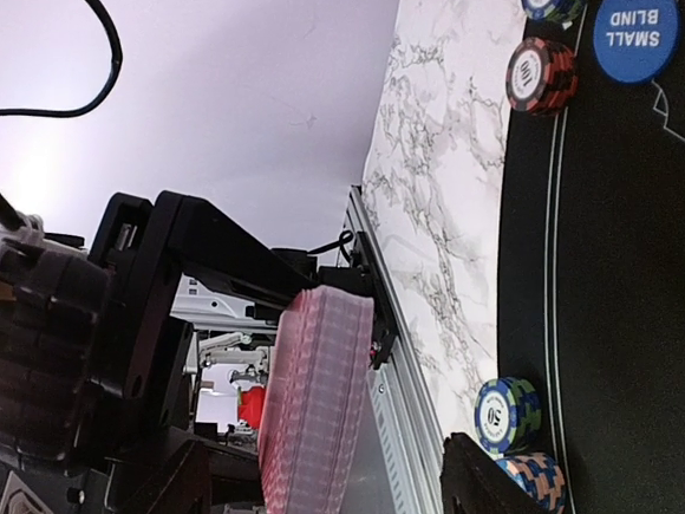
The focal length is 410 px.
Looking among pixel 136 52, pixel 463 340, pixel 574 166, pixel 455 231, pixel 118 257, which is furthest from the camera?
pixel 136 52

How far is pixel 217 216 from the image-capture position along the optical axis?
0.420ft

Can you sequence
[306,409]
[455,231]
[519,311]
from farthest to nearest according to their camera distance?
1. [455,231]
2. [519,311]
3. [306,409]

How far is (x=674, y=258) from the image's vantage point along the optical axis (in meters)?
0.112

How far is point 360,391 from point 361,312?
20 mm

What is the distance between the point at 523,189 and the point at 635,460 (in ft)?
0.490

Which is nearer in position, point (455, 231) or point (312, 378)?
point (312, 378)

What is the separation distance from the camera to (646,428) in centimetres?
11.3

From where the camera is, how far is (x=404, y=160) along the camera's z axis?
1.363 feet

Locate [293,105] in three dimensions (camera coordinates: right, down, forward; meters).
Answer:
(-0.071, -0.224, 0.573)

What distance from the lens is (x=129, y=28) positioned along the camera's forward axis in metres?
0.460

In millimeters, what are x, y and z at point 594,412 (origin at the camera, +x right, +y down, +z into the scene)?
(108, 66, 142)

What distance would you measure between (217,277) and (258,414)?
2.403 feet

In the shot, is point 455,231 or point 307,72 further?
point 307,72

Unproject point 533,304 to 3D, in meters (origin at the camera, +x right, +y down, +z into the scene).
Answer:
(0.100, 0.025, 0.196)

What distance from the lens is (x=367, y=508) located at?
42.8 cm

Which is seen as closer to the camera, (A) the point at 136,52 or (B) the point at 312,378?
(B) the point at 312,378

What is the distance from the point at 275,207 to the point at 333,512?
0.621 m

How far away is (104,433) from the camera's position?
0.374ft

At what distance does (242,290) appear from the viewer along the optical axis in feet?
0.441

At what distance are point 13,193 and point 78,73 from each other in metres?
0.292

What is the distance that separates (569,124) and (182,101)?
0.539 metres

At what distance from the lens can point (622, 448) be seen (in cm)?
12.2
